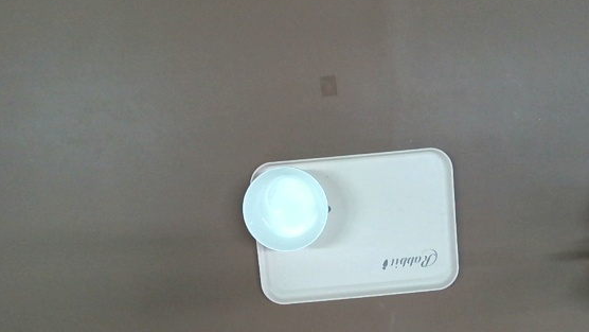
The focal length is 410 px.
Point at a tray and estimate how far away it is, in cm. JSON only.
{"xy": [404, 209], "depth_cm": 62.8}
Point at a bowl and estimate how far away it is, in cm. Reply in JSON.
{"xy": [286, 209], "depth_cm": 61.0}
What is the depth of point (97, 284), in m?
0.638
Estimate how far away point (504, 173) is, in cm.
62.7
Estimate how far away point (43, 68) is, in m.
0.607
